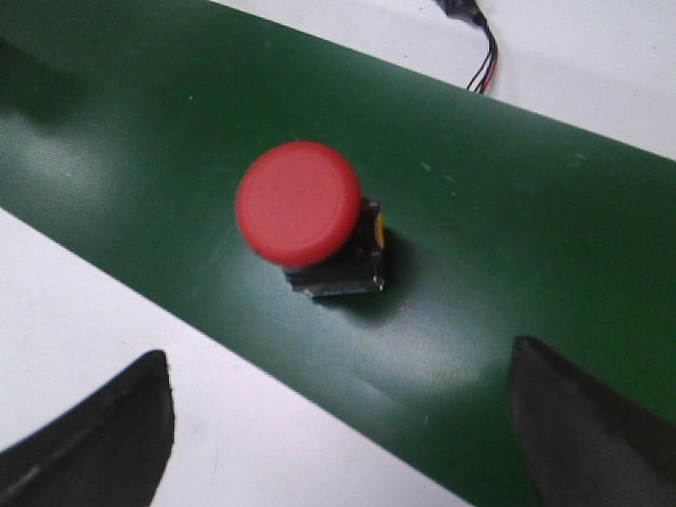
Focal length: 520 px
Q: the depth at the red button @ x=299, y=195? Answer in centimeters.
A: 15.2
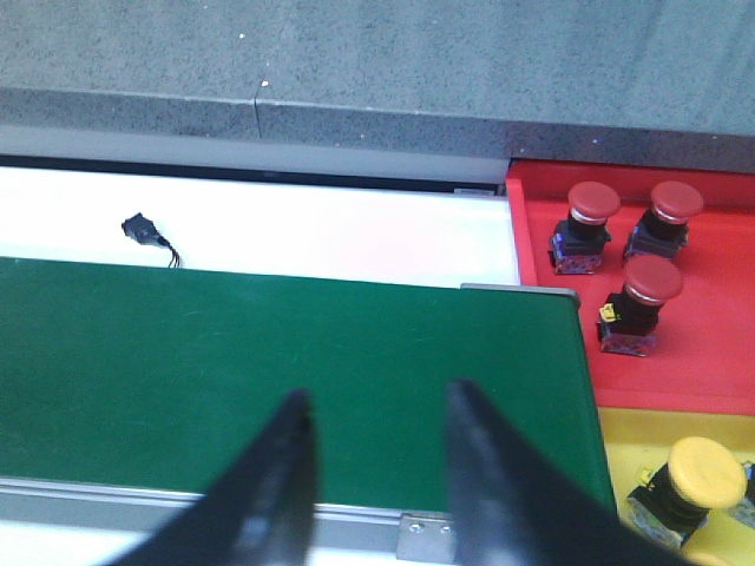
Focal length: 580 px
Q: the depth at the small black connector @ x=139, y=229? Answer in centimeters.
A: 49.8
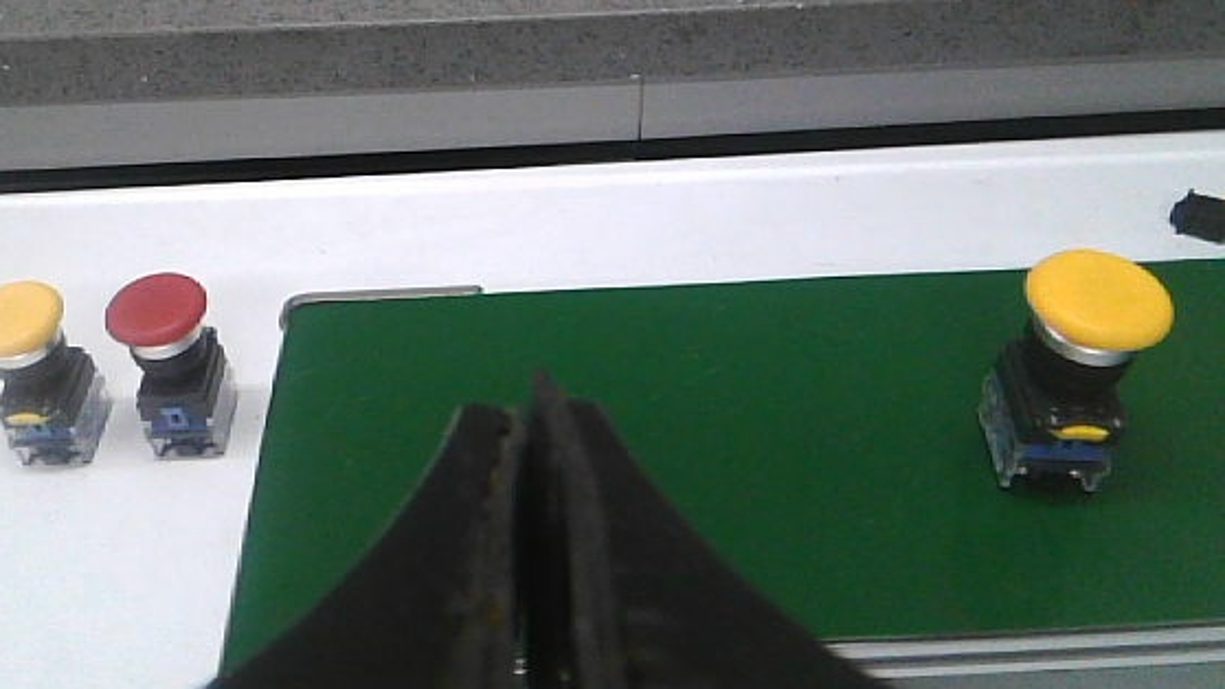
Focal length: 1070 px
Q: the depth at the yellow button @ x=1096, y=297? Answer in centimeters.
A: 32.8
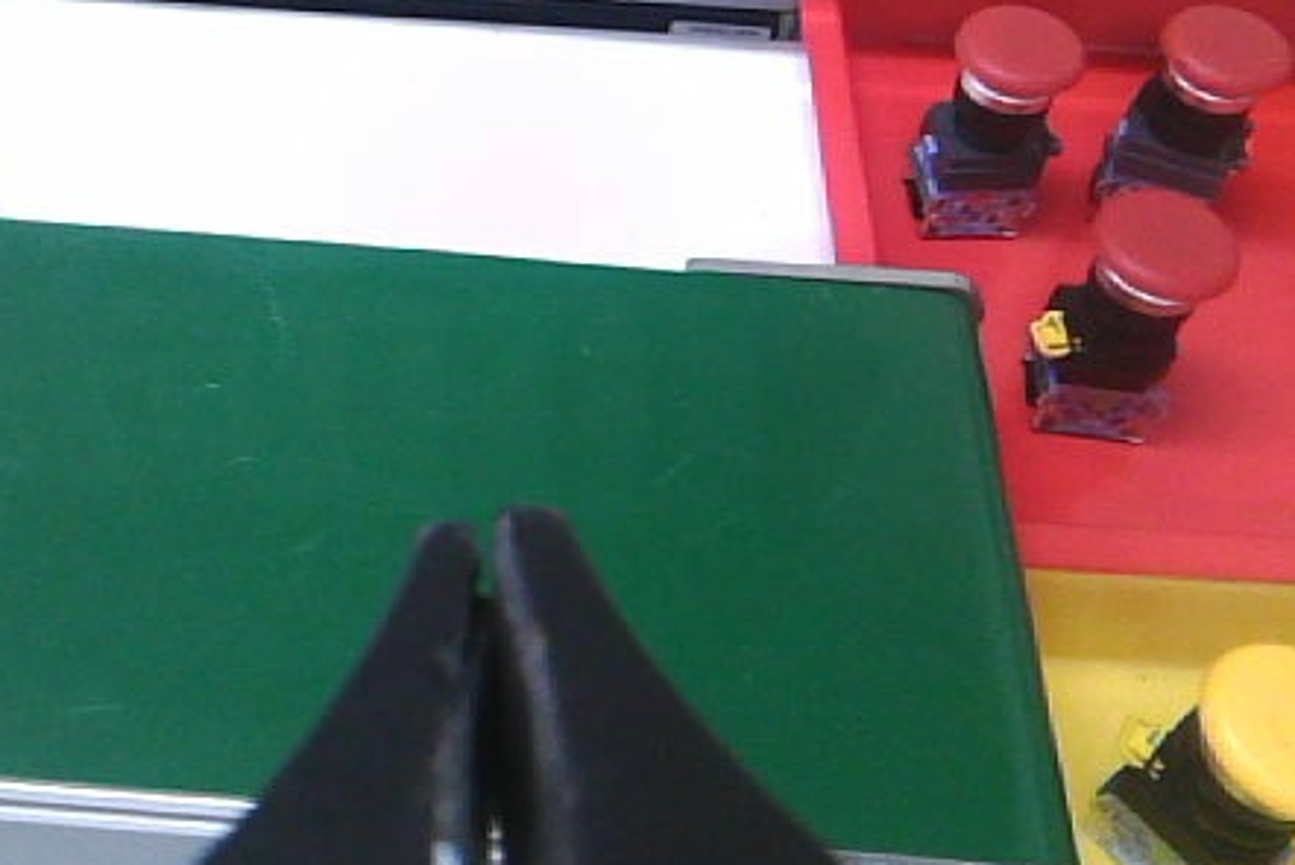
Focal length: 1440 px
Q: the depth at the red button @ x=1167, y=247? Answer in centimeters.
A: 38.8
